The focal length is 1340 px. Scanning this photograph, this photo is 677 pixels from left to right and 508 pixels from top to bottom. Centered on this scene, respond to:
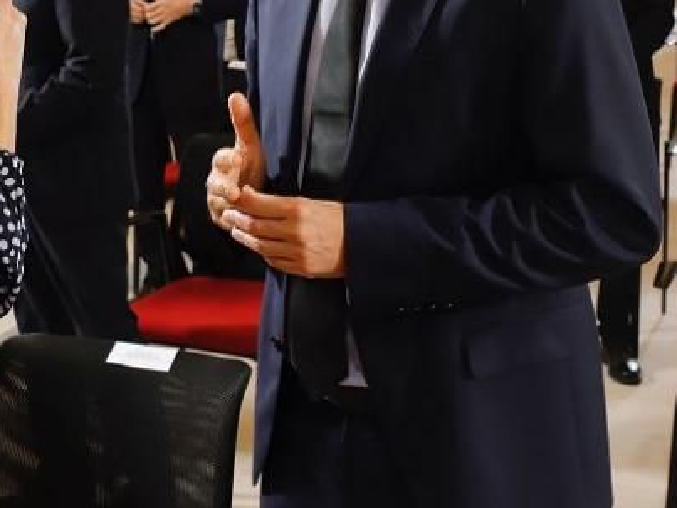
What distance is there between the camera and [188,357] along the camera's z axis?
2.29 metres

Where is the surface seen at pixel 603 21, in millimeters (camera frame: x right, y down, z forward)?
(291, -259, 1530)

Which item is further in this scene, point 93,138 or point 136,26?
point 136,26

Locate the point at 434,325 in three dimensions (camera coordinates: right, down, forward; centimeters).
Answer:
(11, 8, 160)

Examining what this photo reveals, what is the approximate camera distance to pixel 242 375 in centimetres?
223

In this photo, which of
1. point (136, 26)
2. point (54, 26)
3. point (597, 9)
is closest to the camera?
point (597, 9)

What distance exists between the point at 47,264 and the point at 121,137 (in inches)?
16.4

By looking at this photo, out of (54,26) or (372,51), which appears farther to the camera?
(54,26)

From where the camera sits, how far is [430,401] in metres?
1.60

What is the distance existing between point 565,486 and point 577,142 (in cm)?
42

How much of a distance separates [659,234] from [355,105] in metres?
0.38

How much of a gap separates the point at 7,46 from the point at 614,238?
30.5 inches

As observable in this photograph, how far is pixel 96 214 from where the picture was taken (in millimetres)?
3726

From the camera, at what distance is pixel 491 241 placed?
1.52 meters

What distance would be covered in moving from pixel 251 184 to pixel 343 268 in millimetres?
209

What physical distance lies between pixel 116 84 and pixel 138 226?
0.69 meters

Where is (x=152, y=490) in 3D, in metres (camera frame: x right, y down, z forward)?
(-0.31, 0.39, 2.24)

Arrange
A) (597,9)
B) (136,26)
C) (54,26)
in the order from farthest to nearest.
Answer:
(136,26)
(54,26)
(597,9)

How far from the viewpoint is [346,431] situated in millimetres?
1686

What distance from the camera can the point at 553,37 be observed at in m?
1.50

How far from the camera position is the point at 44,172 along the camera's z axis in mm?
3639

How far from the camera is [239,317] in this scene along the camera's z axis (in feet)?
12.2
